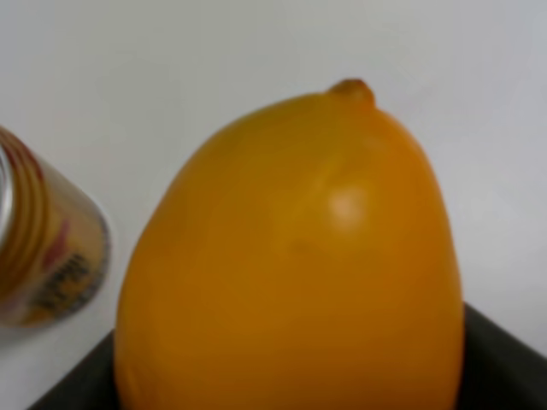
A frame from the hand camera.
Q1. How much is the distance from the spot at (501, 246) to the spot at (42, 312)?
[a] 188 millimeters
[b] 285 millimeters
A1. [a]

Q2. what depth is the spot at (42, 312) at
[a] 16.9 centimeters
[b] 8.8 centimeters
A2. [a]

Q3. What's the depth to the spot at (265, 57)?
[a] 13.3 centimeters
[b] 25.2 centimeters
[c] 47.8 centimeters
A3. [b]

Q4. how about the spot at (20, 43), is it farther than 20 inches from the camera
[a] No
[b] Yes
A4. [a]

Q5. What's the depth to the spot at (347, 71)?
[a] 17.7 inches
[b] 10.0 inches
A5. [b]

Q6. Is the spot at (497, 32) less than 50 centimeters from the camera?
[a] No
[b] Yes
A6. [b]

